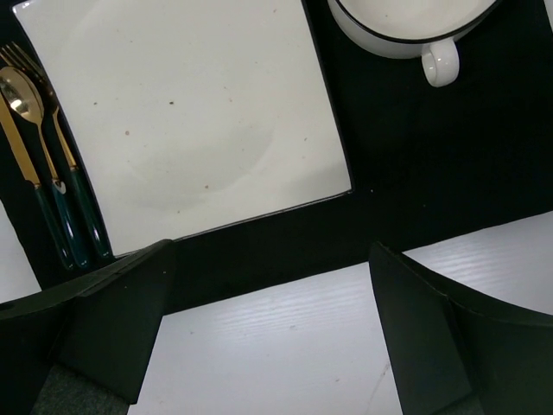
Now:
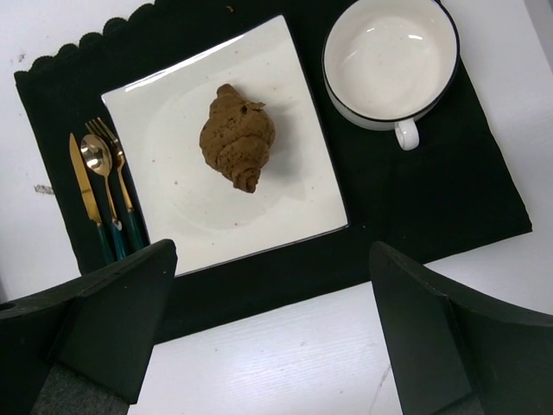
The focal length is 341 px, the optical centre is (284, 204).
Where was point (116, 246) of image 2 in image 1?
[60, 212]
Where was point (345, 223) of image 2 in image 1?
[347, 188]
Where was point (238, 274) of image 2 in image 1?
[212, 248]
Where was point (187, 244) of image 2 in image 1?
[147, 211]
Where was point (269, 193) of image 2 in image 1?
[248, 146]
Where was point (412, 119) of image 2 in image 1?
[451, 39]
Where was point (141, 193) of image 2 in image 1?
[83, 146]
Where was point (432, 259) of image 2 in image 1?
[458, 234]
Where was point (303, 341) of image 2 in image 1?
[293, 325]
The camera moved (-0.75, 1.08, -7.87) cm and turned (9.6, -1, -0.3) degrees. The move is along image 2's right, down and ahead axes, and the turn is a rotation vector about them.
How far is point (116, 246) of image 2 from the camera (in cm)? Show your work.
Same point in image 1: (60, 212)
Lens distortion: small
Without the rotation = (60, 212) rotated by (-9.6, 1, 0.3) degrees = (64, 268)
Shift in x = 64 − 116 = -52 px
Pixels from centre = 64 − 284 = -220 px
Depth = (focal length × move right − pixels from centre × move ahead) ÷ shift = (341 × (-0.75) − (-220) × (-7.87)) ÷ (-52) = (-255.75 − 1731.4) ÷ (-52) = -1987.15 ÷ (-52) = 38.2 cm
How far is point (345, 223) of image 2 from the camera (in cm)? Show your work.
Same point in image 1: (347, 188)
Lens distortion: small
Without the rotation = (347, 188) rotated by (-9.6, 1, 0.3) degrees = (354, 246)
Shift in y = 246 − 223 = 23 px
Pixels from centre = 246 − 204 = 42 px
Depth = (focal length × move down − pixels from centre × move ahead) ÷ shift = (341 × 1.08 − 42 × (-7.87)) ÷ 23 = (368.28 − (-330.54)) ÷ 23 = 698.82 ÷ 23 = 30.4 cm
